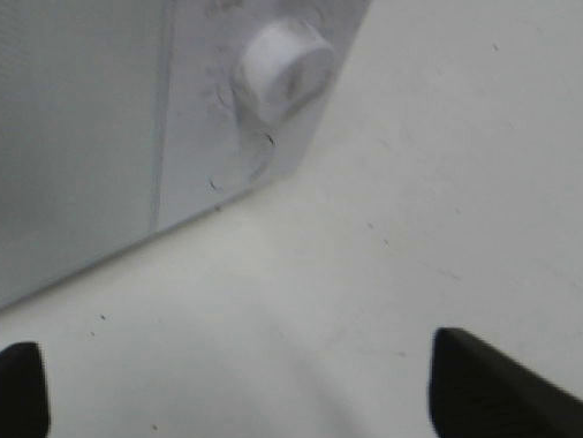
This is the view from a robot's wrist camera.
Prompt: Which side of the frame should the arm head for if it wants to avoid the microwave at column 51, row 133: right or left?
Response: right

Prompt: If you cut the picture in two and binned the half with the part of the microwave at column 51, row 133, which half, left or right, did you bin?
Response: left

